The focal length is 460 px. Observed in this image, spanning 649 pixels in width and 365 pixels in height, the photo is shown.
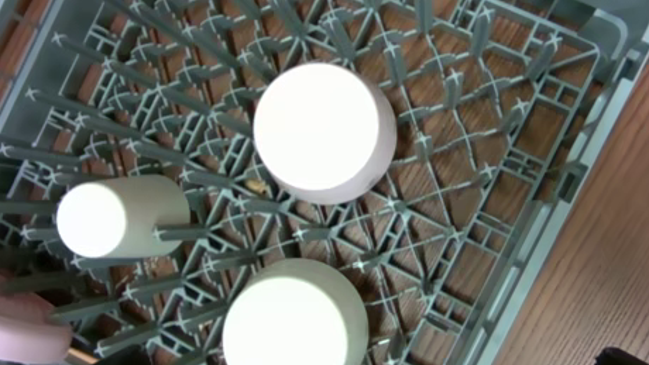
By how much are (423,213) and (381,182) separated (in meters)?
0.048

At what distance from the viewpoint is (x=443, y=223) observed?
0.406m

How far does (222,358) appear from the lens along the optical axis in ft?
1.450

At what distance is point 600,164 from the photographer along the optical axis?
389mm

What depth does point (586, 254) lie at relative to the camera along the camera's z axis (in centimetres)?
38.6

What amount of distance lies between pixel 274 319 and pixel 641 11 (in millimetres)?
355

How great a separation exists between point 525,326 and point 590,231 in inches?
4.08

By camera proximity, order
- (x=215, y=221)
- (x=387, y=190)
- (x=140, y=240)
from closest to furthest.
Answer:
(x=140, y=240) → (x=387, y=190) → (x=215, y=221)

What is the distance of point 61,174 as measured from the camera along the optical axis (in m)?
0.453

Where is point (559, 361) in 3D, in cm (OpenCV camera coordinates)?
(21.1, 16.1, 38.4)

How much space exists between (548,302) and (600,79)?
0.204m

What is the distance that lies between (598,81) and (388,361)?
314mm

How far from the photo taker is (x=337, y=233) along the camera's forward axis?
42.2cm

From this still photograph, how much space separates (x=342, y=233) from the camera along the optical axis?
425 millimetres

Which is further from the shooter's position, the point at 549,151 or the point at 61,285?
the point at 61,285

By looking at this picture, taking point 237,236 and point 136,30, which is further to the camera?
point 136,30

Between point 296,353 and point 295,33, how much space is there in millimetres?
285

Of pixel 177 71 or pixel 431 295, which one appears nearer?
pixel 431 295

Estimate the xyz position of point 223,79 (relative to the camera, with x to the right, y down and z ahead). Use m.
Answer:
(-0.097, -0.100, 0.465)

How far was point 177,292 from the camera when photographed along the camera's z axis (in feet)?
1.483

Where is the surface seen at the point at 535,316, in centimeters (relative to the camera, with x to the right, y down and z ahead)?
(19.1, 12.2, 39.2)

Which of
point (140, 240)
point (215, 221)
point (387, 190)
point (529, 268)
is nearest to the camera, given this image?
point (529, 268)

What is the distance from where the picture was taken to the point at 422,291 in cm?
40.0
